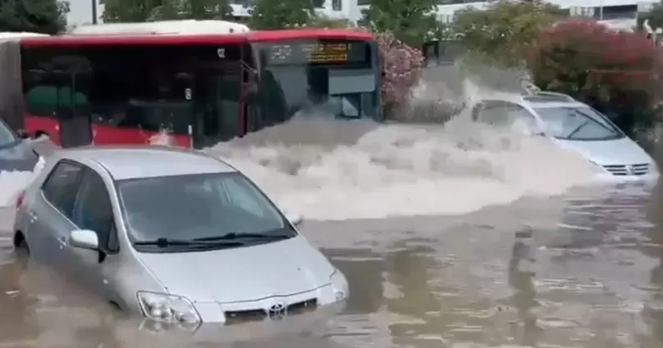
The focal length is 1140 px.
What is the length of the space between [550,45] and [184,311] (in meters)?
17.7

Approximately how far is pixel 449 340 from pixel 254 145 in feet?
32.0

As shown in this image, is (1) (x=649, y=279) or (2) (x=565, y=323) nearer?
(2) (x=565, y=323)

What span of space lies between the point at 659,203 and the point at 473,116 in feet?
17.3

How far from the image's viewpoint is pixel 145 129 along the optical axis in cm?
1864

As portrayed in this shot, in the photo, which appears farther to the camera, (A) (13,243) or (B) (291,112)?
(B) (291,112)

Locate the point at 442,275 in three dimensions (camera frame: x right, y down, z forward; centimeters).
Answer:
(104, 95, 1070)

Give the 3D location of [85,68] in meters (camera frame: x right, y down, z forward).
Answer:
(-4.26, -1.83, 19.73)

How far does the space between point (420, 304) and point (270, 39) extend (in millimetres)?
8795

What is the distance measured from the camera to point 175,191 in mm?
9022

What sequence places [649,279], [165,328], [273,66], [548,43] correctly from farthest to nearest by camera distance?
1. [548,43]
2. [273,66]
3. [649,279]
4. [165,328]

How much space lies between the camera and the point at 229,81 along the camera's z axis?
17.4 metres

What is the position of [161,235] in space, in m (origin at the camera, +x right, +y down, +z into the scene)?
(-1.25, 0.45, 8.39)

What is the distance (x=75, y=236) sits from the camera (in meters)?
8.29

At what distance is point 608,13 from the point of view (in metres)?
54.1

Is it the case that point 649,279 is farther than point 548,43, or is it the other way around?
point 548,43

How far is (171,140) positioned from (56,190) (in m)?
8.48

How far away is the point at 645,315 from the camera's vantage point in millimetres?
9104

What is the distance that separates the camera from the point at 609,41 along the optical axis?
23491 millimetres

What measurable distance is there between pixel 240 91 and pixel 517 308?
29.0 ft

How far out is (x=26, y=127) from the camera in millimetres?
20728

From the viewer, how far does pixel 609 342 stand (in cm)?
823

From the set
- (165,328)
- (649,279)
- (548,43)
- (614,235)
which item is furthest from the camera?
(548,43)
